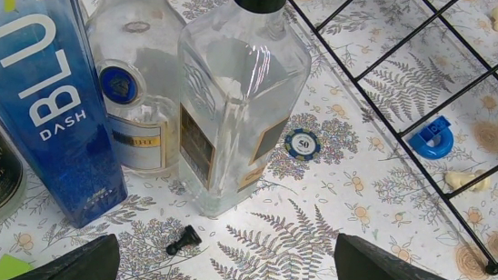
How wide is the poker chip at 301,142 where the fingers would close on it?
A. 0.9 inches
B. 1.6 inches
B
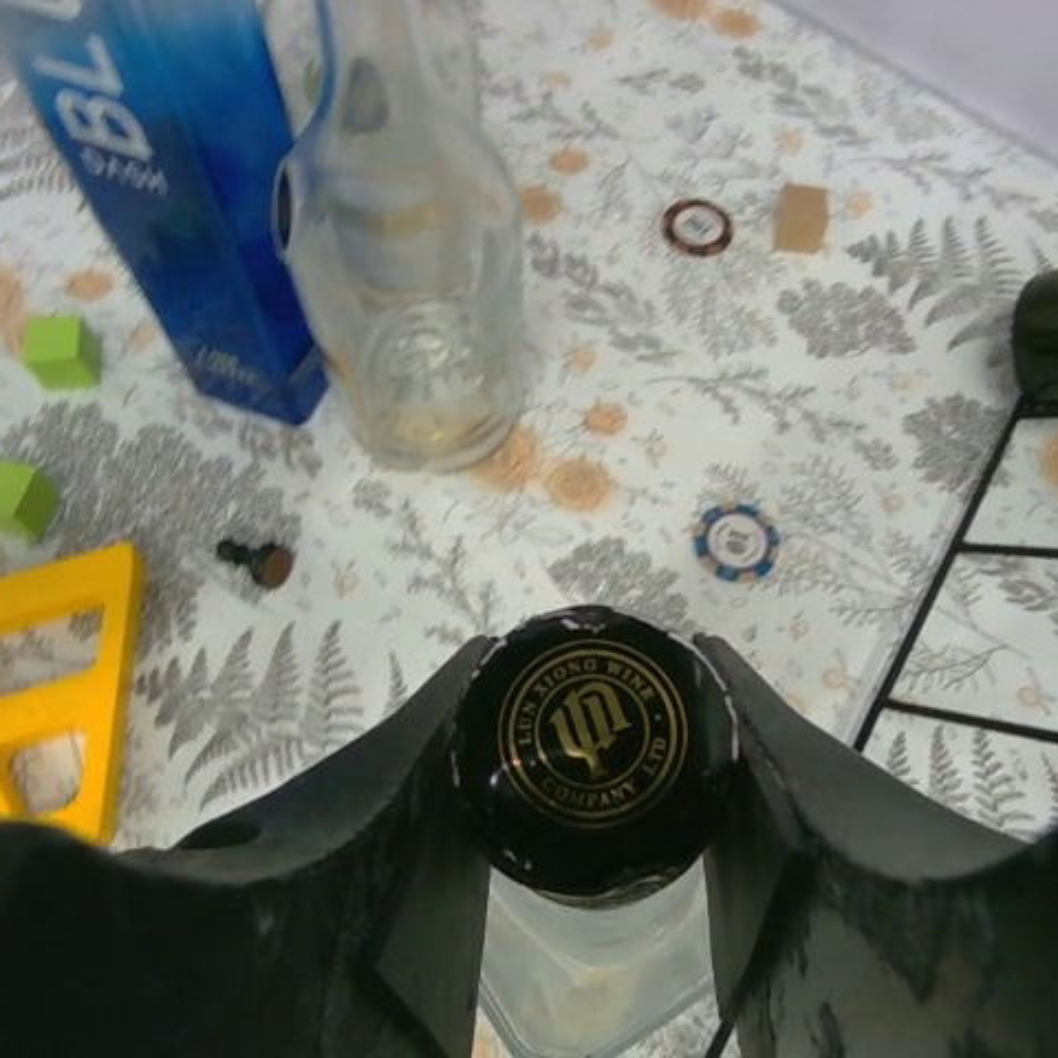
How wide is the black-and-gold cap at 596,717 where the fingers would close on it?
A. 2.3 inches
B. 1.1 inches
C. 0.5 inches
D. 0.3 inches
B
